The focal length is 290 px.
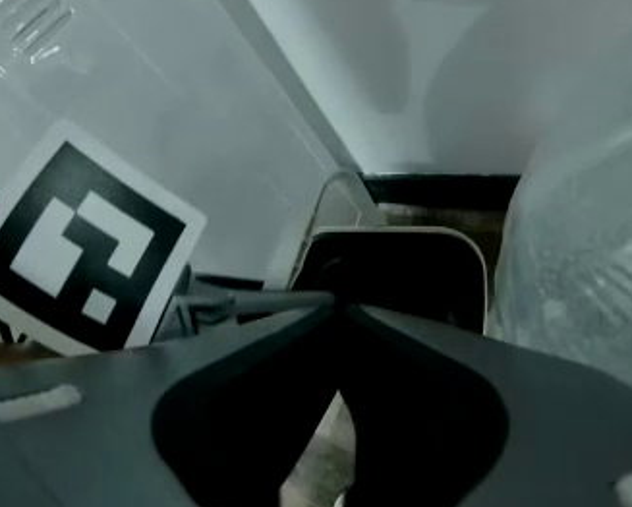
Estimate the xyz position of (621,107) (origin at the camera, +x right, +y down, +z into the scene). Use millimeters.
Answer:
(307, -124, 176)

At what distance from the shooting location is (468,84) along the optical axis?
0.799 ft

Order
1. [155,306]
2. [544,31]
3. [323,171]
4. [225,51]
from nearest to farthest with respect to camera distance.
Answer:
[155,306] → [544,31] → [225,51] → [323,171]

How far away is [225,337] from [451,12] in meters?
0.285

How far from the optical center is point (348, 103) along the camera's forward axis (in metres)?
0.348

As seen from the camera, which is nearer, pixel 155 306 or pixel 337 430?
pixel 155 306

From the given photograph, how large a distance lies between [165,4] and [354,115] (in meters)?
0.268

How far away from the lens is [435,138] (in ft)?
1.132

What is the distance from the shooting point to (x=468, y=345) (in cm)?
7.8

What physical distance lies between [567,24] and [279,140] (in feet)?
1.083

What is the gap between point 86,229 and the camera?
80mm

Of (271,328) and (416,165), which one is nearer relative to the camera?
(271,328)

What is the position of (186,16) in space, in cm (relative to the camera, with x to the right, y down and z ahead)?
(-12.9, -20.8, 20.3)

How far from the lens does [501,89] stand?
0.232m

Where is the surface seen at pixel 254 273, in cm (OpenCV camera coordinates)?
(-7.7, 2.6, 37.4)

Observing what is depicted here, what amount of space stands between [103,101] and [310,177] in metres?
0.270

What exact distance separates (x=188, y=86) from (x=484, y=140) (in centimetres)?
34.6

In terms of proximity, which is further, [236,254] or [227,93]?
[236,254]

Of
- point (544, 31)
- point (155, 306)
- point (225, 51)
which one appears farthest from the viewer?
point (225, 51)

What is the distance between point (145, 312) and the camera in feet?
0.298

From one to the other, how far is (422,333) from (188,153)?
0.264 meters

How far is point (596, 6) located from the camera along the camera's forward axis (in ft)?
0.363

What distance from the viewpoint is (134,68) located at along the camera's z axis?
196 millimetres
